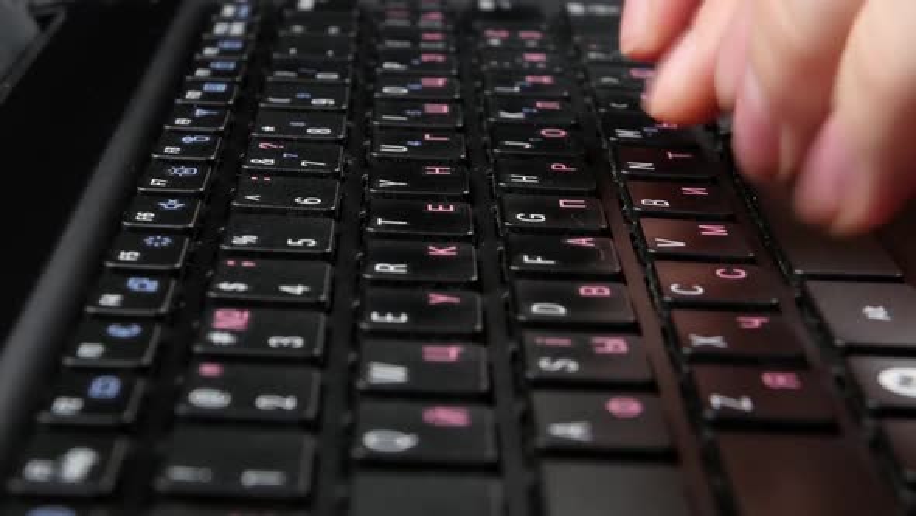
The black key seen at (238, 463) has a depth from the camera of 5.4 inches.
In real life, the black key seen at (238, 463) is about 0.6 inches long.
